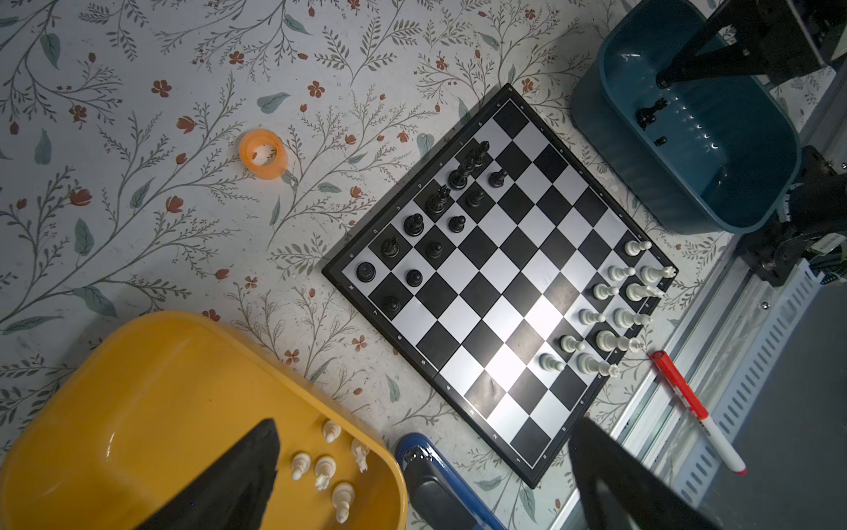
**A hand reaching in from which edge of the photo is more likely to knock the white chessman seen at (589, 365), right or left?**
right

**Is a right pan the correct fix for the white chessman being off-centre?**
yes

